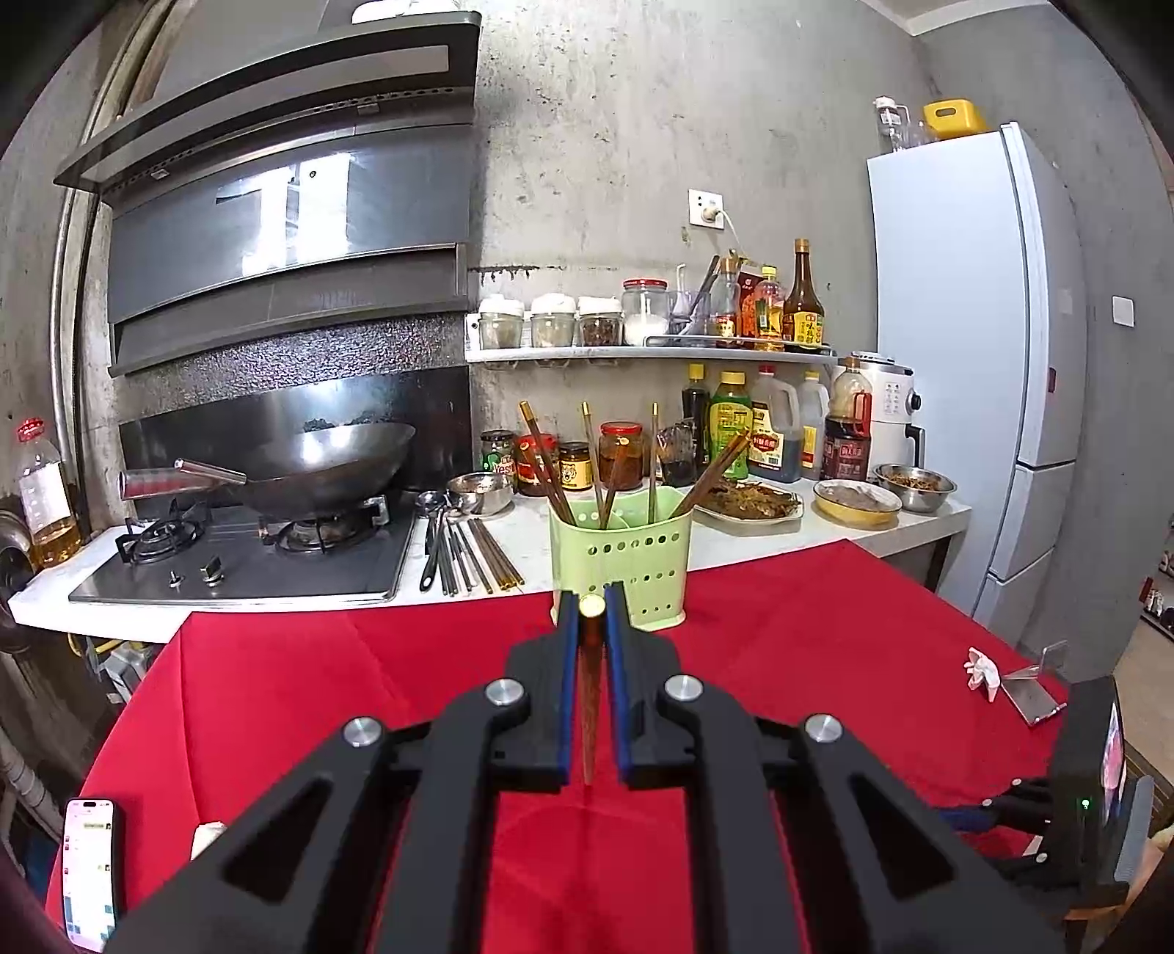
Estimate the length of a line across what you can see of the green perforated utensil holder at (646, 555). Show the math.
Real size ≈ 14.0 cm
Opposite edges: (552, 559), (687, 559)
Size in the image = 687 − 552 = 135 px
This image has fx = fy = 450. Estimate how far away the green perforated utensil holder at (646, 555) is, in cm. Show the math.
Distance = focal length × real size ÷ size in the image = 450 × 14.0 ÷ 135 = 46.7 cm
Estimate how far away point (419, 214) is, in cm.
68.2
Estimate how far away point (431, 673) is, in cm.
39.8
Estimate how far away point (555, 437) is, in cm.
94.4
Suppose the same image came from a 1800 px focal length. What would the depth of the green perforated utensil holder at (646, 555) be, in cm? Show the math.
Distance = focal length × real size ÷ size in the image = 1800 × 14.0 ÷ 135 = 186.7 cm
